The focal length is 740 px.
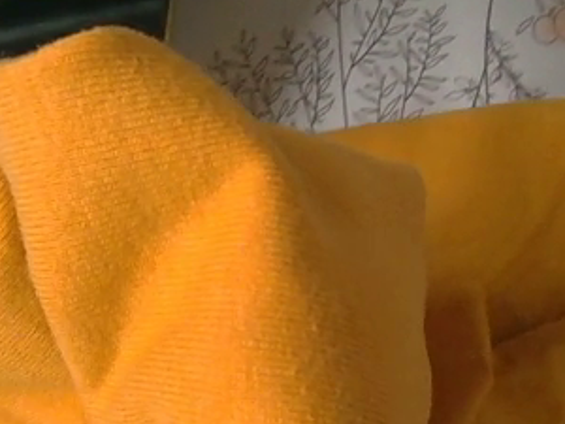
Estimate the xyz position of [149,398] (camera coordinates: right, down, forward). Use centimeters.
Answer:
(-1.3, 1.8, 6.9)

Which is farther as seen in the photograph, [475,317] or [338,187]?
[475,317]

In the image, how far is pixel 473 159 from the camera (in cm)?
21.7

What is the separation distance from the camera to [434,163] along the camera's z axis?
8.60 inches

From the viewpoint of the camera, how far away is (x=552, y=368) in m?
0.208

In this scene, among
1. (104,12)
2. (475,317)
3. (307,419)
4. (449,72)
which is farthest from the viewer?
(449,72)

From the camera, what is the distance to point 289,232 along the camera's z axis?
6.9 cm

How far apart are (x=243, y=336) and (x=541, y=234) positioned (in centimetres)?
16.7

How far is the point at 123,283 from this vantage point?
0.072 meters

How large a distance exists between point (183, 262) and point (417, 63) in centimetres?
17.6

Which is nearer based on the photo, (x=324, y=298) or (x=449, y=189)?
(x=324, y=298)

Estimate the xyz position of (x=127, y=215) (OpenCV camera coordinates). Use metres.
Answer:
(-0.015, 0.000, 0.071)

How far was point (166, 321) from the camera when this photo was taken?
70 mm

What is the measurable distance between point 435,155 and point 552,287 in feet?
0.169

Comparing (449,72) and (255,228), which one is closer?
(255,228)

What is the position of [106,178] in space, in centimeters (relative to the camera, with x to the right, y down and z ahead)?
(-1.7, -0.3, 7.0)

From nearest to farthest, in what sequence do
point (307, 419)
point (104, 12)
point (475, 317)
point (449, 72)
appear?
1. point (307, 419)
2. point (104, 12)
3. point (475, 317)
4. point (449, 72)

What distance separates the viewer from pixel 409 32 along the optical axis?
232 millimetres

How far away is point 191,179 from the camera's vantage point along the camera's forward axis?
2.79 inches

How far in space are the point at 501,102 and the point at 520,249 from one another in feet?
0.156

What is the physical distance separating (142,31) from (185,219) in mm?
111

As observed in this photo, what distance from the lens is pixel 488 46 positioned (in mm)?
232

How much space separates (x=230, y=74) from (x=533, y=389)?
13.0 cm
